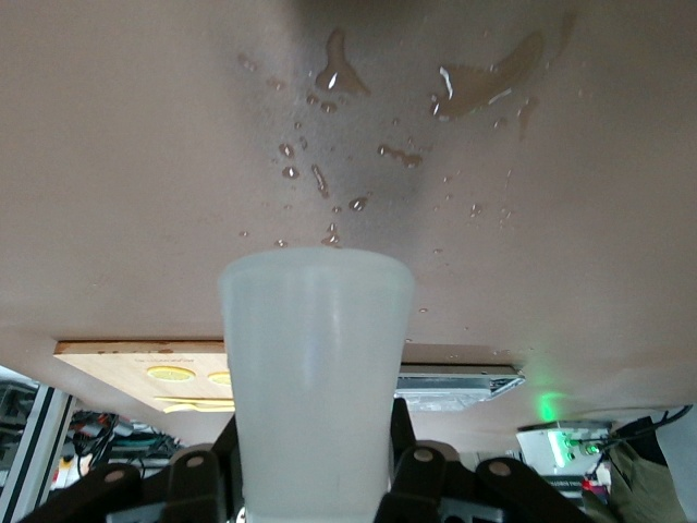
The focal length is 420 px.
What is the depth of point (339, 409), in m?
0.121
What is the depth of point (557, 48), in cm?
17.8
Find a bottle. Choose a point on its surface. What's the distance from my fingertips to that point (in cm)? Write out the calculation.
Where the fingertips would meet: at (323, 416), depth ≈ 16.4 cm
Bottle: at (317, 349), depth ≈ 12.0 cm
Ahead = object depth − fingertip depth = 12.0 − 16.4 = -4.4 cm
Right of the fingertips ≈ 0.1 cm
Down from the fingertips ≈ -3.5 cm
Straight-line distance = √(ahead² + right² + down²) = √((-4.4)² + 0.1² + (-3.5)²) = 5.6 cm
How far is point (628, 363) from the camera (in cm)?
59.7
